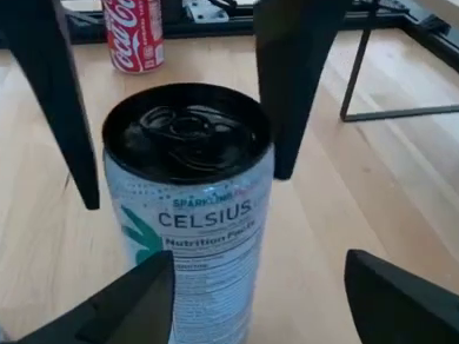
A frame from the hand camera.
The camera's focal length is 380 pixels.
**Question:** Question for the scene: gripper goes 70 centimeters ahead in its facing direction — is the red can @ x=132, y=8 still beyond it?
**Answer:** No.

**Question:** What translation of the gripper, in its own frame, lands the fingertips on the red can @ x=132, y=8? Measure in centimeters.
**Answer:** It's 11.5 centimeters left, 11.1 centimeters up and 37.2 centimeters forward.

